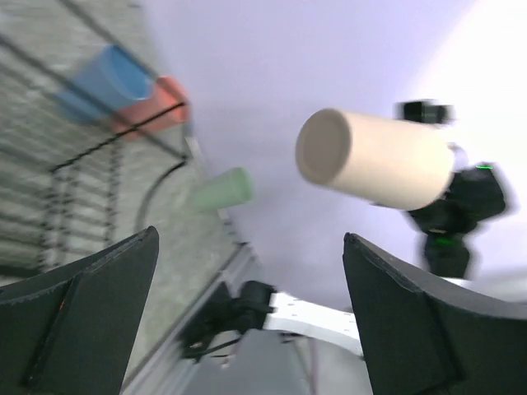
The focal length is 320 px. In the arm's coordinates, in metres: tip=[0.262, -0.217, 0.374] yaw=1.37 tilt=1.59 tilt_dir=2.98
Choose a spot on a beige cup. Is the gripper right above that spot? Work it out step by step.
Beige cup: at (387, 162)
Spot straight below the gripper: left of the image
Gap right in the image ~ 0.097 m
Gap up in the image ~ 0.113 m
Image right, in the arm's axes = (cos(yaw), sin(yaw)) = (cos(1.37), sin(1.37)) = (0.199, 0.980)
Image up, in the arm's axes = (-sin(yaw), cos(yaw)) = (-0.980, 0.199)
Move = gap right * image right + gap up * image up = 0.097 * (0.199, 0.980) + 0.113 * (-0.980, 0.199) = (-0.091, 0.118) m
New position = tip + move = (0.262, -0.217) + (-0.091, 0.118) = (0.171, -0.099) m
Length of the move = sqrt((-0.091)**2 + 0.118**2) = 0.149 m
Lined up (within 0.02 m)? 0.149 >= 0.02, so no
